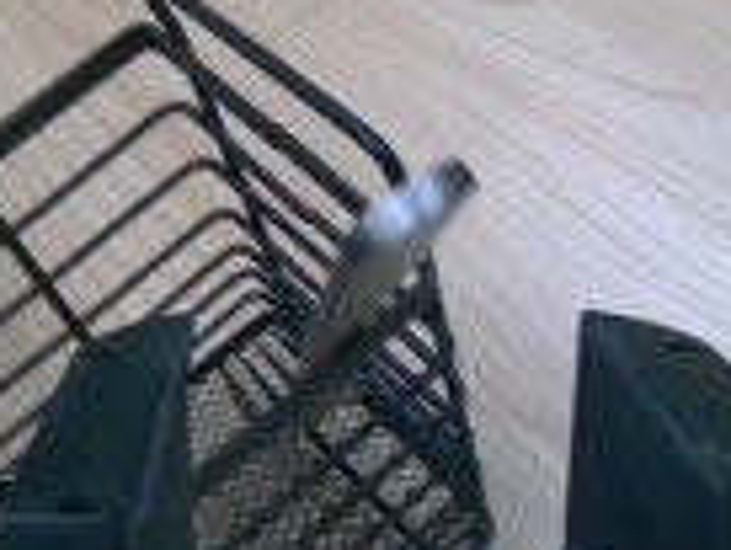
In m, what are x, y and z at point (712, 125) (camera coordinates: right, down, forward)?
(0.094, -0.041, 0.326)

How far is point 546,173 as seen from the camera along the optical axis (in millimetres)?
327

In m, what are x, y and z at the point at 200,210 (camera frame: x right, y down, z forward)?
(-0.050, -0.019, 0.346)

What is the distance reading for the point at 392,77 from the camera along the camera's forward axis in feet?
1.18

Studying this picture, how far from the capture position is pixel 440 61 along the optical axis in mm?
358

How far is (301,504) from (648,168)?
13.1 centimetres

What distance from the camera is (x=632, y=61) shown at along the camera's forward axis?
1.128 ft

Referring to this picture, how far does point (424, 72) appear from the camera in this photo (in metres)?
0.36

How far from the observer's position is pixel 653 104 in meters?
0.33

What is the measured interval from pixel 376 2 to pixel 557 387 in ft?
0.50

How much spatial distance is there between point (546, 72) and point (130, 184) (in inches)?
5.11

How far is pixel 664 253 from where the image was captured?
1.002 feet

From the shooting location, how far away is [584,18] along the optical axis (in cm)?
35.7

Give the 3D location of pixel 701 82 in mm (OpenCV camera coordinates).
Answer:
(93, -54, 334)

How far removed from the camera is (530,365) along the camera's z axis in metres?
0.29
